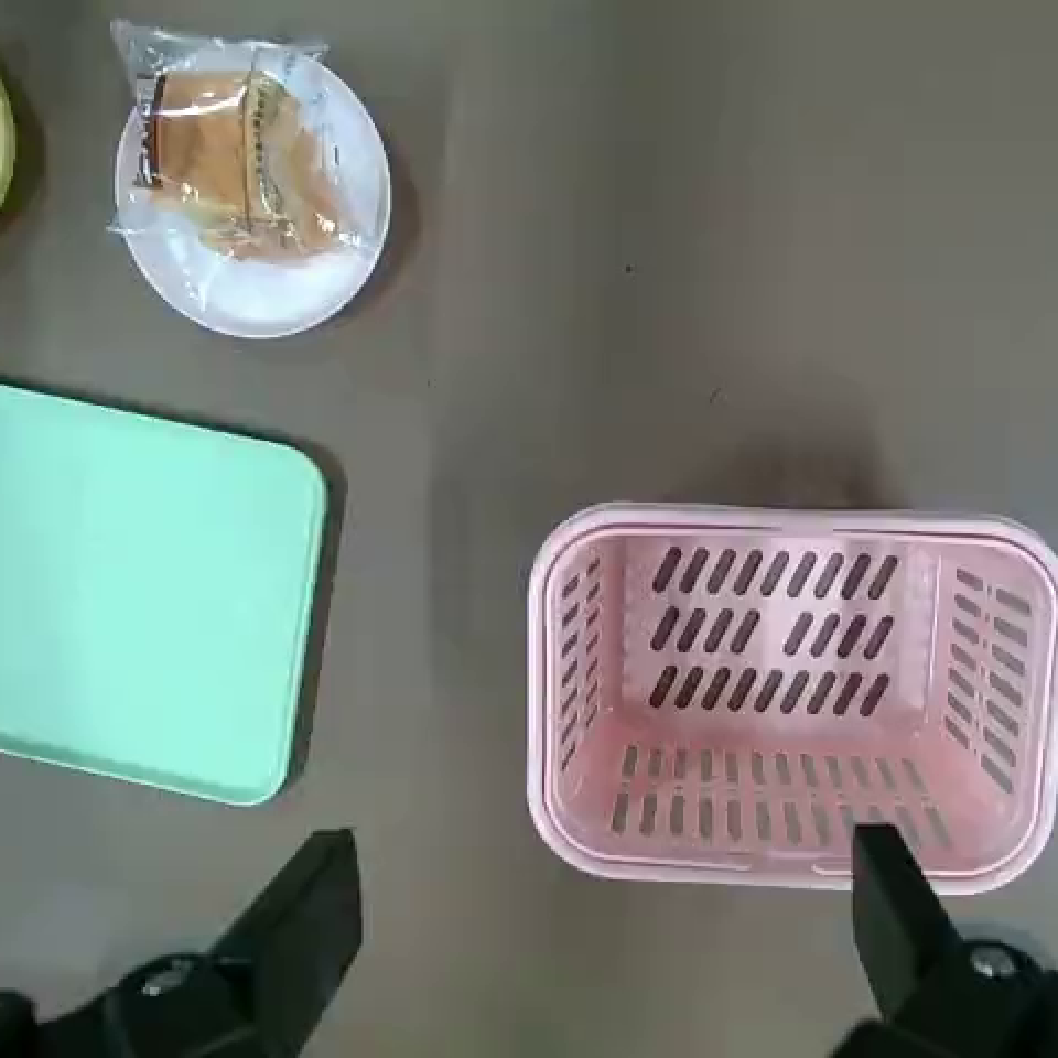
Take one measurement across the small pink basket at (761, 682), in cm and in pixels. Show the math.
True span ≈ 19.8 cm
Edges: (790, 884), (806, 512)
Span in the image = √((806 − 790)² + (884 − 512)²) = 372 px
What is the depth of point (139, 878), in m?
0.637
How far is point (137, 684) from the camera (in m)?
0.613
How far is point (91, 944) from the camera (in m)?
0.647
